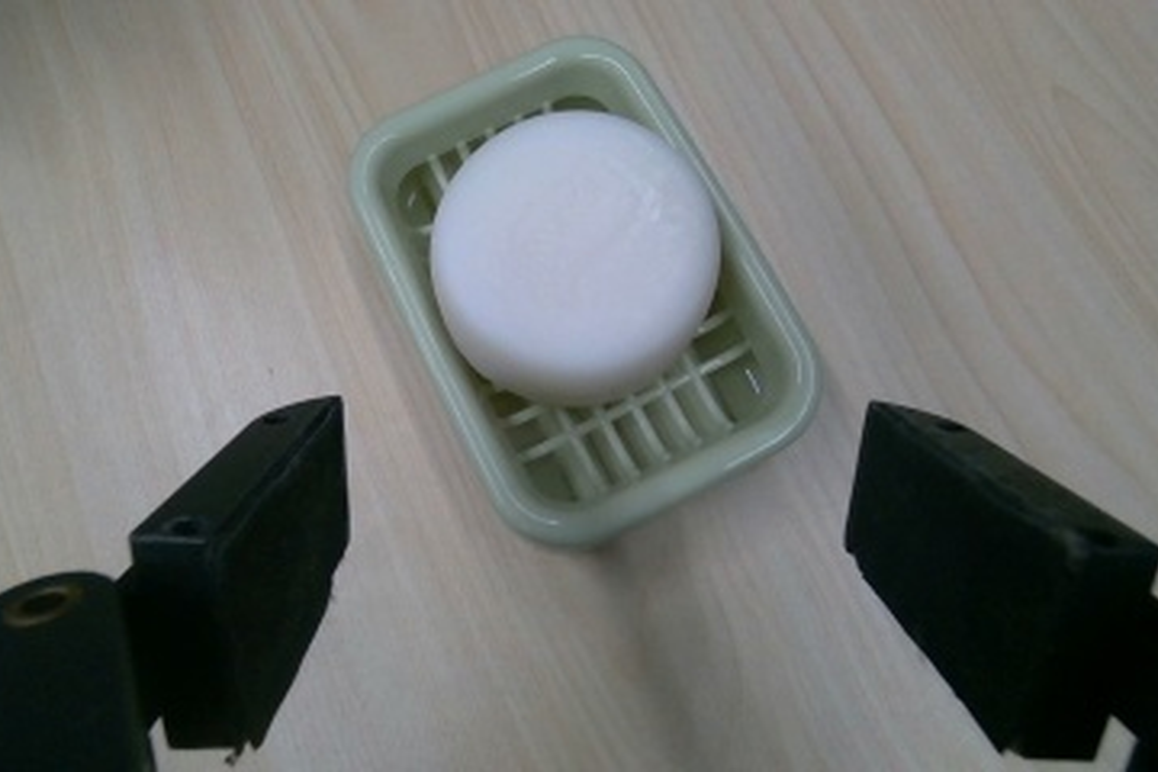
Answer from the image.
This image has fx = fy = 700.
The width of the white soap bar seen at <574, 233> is 6.3 centimeters.
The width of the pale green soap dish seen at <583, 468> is 8.4 centimeters.
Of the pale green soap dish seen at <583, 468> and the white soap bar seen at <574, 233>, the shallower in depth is the white soap bar.
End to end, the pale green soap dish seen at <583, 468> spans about 11.9 centimeters.
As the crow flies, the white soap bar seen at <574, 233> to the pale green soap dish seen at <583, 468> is 5.9 centimeters.
